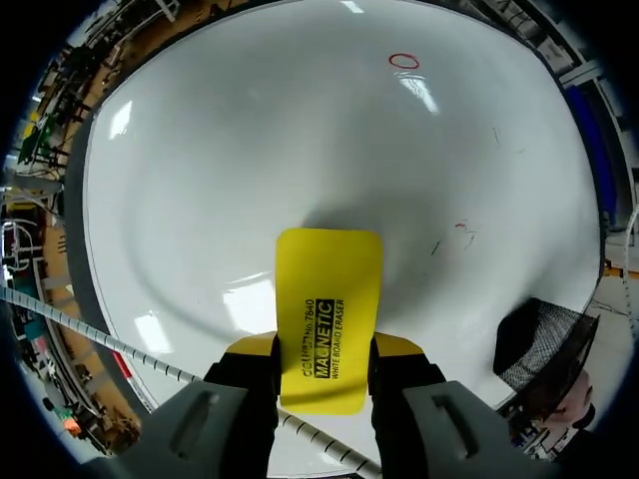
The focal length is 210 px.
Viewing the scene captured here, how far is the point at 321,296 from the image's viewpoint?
88 mm

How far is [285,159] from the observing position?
12.6 centimetres

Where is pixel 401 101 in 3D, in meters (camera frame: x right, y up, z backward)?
(0.058, 0.108, -0.125)

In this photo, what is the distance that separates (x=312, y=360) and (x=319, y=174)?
10.6 centimetres

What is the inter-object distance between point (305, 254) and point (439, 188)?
0.11 meters

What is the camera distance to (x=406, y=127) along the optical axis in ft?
0.41

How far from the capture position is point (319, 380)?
85mm

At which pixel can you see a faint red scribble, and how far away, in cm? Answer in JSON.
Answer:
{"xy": [461, 228], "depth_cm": 13.1}

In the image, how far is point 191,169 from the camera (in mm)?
125

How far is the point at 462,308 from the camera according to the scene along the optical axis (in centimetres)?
13.5

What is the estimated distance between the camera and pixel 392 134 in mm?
127

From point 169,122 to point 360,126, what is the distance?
0.16 m

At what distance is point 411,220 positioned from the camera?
0.13 m

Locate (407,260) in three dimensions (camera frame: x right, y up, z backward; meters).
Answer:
(0.055, -0.011, -0.131)

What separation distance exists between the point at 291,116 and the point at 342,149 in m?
0.04
